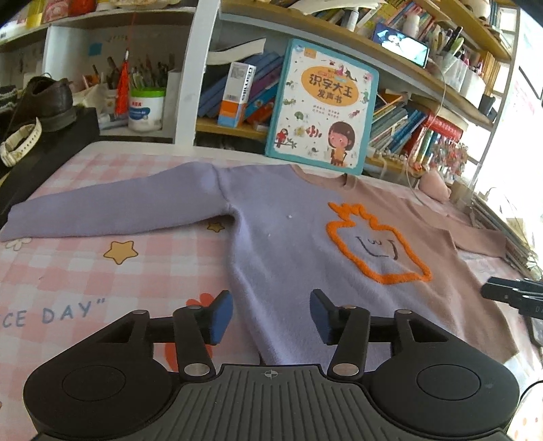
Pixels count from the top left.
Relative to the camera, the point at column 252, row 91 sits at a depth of 0.514 metres.
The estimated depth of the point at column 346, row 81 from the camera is 0.493 metres.
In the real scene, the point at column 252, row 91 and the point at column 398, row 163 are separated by 0.443 metres, point to point.
